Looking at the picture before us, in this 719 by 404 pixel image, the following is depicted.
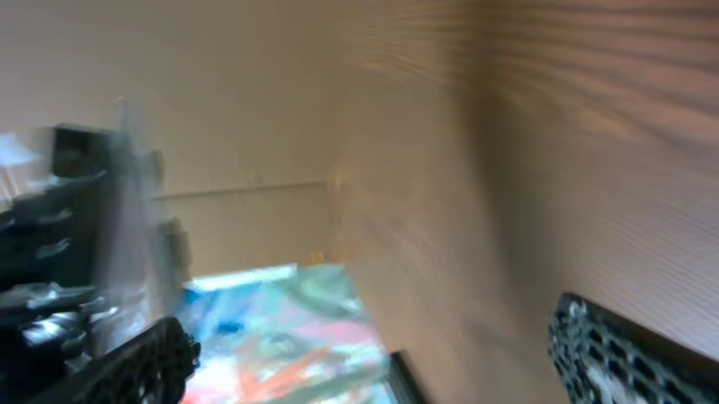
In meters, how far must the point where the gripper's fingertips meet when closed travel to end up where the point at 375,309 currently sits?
0.56

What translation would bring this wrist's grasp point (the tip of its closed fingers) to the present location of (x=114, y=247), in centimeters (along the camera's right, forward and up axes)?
(-13.7, 10.9, 0.8)

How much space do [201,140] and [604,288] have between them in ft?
2.18

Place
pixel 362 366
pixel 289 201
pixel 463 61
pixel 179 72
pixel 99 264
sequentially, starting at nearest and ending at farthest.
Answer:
1. pixel 99 264
2. pixel 463 61
3. pixel 179 72
4. pixel 289 201
5. pixel 362 366

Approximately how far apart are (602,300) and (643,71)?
13.2cm

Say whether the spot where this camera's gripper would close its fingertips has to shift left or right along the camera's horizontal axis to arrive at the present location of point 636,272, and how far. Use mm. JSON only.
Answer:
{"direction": "right", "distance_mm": 154}

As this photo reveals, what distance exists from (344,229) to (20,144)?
1.917ft

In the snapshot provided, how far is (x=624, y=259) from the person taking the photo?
0.669 feet

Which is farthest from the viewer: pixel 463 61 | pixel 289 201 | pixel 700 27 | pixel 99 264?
pixel 289 201

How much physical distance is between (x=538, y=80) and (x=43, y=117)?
28.54 inches

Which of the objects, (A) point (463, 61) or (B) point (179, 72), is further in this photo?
(B) point (179, 72)

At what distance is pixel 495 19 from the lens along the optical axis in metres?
0.28

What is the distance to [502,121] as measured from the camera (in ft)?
0.95

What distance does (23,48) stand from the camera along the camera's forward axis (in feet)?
1.79

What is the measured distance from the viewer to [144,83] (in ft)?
2.02

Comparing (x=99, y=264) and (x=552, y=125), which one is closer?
(x=99, y=264)

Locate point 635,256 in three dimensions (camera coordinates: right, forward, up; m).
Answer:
(0.153, 0.198, -0.031)

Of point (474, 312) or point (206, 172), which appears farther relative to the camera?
point (206, 172)

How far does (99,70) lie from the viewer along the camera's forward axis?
58.9cm

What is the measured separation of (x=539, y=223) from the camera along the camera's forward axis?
0.26m

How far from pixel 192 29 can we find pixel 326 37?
230 millimetres

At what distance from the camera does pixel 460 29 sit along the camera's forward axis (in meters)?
0.33

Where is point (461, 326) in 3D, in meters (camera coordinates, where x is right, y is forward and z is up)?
(0.109, 0.377, -0.131)

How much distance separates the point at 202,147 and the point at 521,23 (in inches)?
23.49

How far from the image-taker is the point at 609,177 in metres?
0.21

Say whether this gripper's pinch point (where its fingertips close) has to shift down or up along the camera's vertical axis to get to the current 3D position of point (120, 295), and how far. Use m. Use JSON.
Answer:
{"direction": "down", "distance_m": 0.020}

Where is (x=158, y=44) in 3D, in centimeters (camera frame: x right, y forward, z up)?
(-32.7, 60.0, 25.9)
